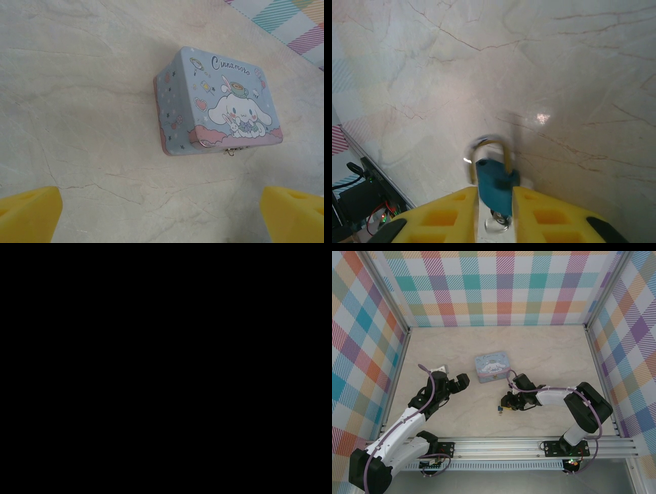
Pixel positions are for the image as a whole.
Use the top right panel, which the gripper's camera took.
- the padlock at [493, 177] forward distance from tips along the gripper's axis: 0.008 m
